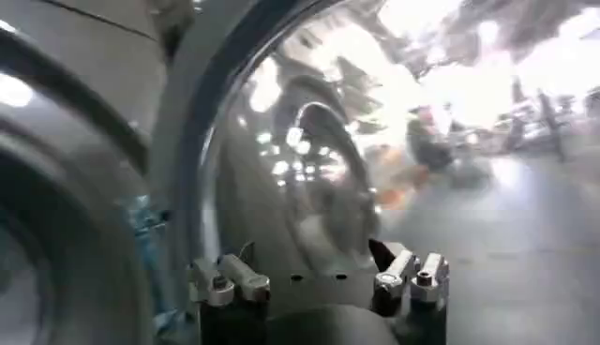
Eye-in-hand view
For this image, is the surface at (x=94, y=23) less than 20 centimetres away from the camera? no
